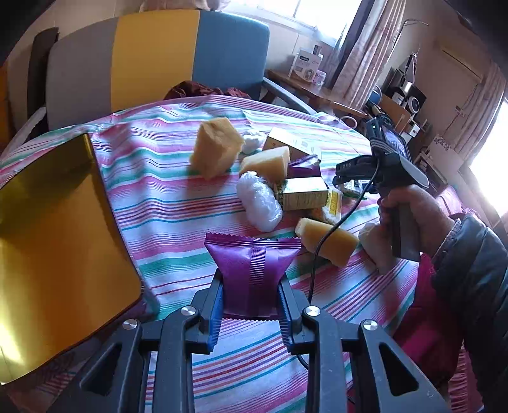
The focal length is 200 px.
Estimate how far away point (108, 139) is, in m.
0.273
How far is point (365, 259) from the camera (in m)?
0.248
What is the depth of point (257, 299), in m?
0.098
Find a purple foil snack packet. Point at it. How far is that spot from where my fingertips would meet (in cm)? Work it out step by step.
Where the fingertips would meet: pixel (249, 272), depth ≈ 13.1 cm
Purple foil snack packet: pixel (251, 273), depth ≈ 10.0 cm
Ahead = object depth - fingertip depth = 10.0 - 13.1 = -3.1 cm
Right of the fingertips ≈ 0.1 cm
Down from the fingertips ≈ -0.8 cm
Distance = sqrt(ahead^2 + right^2 + down^2) = sqrt((-3.1)^2 + 0.1^2 + (-0.8)^2) = 3.2 cm
